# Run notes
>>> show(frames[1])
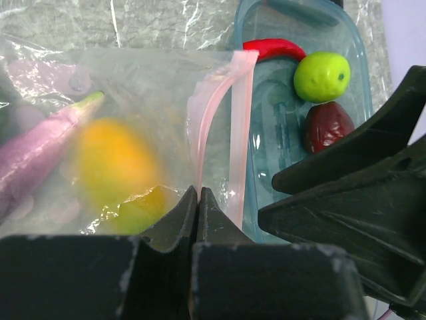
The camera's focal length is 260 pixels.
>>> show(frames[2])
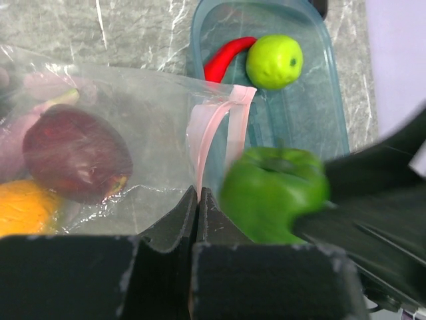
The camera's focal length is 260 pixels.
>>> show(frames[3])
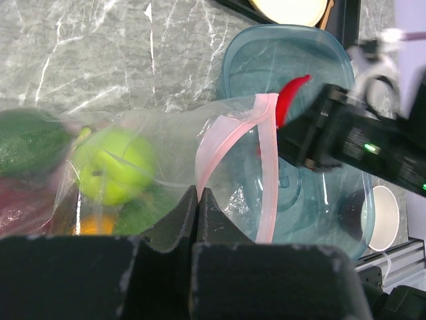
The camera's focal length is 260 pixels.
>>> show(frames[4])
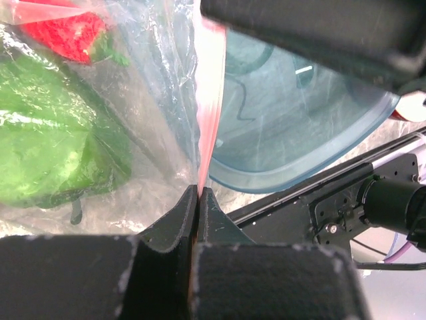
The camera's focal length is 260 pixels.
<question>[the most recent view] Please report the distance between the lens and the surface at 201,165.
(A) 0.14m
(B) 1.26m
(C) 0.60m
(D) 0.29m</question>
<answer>(A)</answer>
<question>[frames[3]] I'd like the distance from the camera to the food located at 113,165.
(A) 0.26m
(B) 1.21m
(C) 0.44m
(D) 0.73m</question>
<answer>(A)</answer>
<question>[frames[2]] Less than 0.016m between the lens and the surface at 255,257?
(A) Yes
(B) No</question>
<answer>(B)</answer>
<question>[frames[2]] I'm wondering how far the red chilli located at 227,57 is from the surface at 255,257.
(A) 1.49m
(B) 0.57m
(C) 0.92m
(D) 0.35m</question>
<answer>(D)</answer>
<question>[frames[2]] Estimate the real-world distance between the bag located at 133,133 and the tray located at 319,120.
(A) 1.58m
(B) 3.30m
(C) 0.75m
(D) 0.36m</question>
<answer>(D)</answer>
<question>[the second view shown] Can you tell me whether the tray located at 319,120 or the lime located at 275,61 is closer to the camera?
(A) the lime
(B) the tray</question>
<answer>(A)</answer>
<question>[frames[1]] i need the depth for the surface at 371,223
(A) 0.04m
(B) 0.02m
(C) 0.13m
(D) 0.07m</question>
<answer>(C)</answer>
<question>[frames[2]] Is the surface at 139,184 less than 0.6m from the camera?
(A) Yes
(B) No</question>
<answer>(A)</answer>
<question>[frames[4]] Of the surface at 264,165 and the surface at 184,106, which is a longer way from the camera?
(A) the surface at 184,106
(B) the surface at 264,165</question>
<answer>(B)</answer>
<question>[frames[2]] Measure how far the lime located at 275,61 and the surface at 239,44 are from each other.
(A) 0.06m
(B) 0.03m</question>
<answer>(A)</answer>
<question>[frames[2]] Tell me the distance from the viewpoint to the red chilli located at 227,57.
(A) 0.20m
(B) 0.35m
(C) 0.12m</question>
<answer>(B)</answer>
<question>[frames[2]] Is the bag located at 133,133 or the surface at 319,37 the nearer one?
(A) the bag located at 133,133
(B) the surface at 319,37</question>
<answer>(A)</answer>
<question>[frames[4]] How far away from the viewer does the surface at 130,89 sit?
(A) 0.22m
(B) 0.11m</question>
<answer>(A)</answer>
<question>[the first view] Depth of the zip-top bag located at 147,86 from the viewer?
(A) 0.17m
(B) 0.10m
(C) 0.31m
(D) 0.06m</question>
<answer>(C)</answer>
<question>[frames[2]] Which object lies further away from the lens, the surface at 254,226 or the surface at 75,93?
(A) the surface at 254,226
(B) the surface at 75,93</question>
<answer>(B)</answer>
